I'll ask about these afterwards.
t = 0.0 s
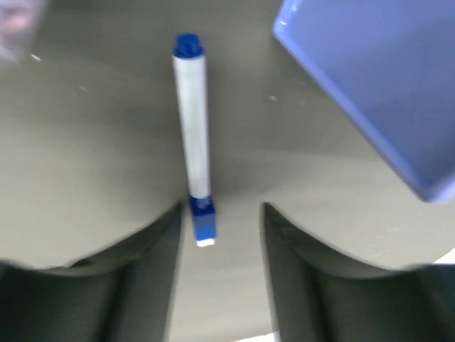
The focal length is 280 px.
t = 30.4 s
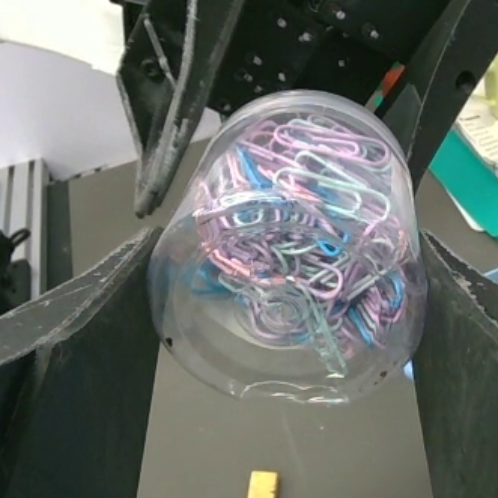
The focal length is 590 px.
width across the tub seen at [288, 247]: 52 mm
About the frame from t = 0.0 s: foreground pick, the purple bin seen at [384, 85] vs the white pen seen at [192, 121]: the purple bin
